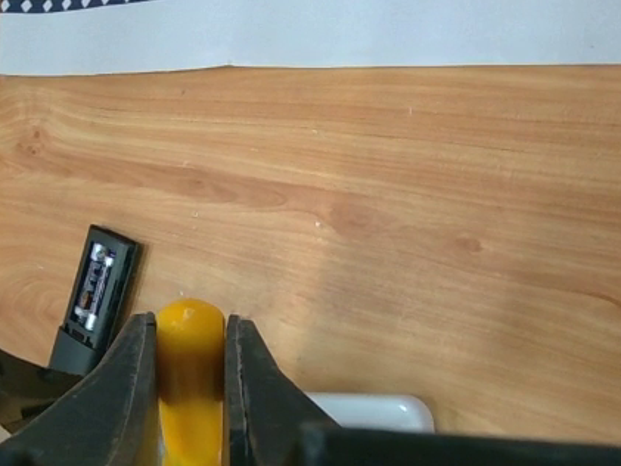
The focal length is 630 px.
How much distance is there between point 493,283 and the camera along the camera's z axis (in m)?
0.245

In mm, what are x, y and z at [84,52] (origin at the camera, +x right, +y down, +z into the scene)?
(-134, -108, 362)

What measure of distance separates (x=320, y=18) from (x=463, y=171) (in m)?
0.095

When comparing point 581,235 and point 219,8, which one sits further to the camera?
point 219,8

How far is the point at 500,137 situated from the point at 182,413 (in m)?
0.169

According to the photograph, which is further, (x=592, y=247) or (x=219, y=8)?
(x=219, y=8)

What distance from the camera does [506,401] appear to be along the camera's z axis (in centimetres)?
23.9

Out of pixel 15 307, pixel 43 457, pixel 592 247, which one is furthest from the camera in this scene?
pixel 15 307

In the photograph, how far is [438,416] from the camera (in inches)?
9.80

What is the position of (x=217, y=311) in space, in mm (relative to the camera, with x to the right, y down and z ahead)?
(-20, 16, 130)

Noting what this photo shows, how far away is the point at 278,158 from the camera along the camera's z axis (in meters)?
0.294

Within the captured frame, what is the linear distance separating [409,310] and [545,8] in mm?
118

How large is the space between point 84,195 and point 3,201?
8.3cm

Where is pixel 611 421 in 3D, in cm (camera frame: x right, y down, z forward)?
(9.5, 6.1, 22.3)

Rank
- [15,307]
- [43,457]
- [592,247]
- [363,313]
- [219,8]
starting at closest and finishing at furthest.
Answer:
[43,457] → [592,247] → [363,313] → [219,8] → [15,307]

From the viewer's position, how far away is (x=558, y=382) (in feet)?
0.760

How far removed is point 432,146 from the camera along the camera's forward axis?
10.25 inches

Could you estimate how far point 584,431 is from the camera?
227 mm

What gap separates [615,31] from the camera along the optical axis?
23.4 cm

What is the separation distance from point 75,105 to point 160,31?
76mm

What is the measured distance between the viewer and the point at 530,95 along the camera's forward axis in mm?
245

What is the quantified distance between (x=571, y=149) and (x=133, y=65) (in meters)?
0.222

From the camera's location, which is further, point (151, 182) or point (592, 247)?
point (151, 182)
